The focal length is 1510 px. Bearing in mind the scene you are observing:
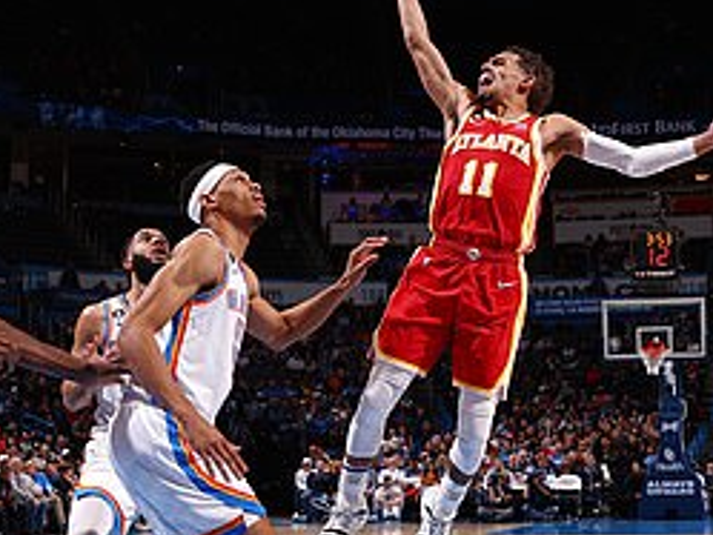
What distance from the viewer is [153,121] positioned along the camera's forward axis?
35544 millimetres

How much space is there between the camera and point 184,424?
17.0 feet

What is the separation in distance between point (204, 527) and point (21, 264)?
94.6 feet

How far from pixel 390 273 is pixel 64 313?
8.61 meters

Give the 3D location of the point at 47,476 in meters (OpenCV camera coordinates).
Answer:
(-4.63, 3.13, 22.77)

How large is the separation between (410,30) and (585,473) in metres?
19.9

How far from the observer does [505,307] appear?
22.3 feet

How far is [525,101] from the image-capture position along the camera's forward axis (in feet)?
22.7

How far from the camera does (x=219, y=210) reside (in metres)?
5.87

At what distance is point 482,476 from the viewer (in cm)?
2616

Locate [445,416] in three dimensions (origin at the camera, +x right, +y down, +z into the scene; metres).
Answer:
(1.94, 3.24, 32.88)

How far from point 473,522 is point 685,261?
44.6 ft

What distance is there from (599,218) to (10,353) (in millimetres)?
34335

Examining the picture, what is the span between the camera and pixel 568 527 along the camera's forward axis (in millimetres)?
23677

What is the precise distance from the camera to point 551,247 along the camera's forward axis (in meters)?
38.5

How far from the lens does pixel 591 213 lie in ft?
126

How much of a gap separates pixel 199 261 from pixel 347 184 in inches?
1335

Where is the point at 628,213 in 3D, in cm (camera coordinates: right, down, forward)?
(690, -138, 3804)
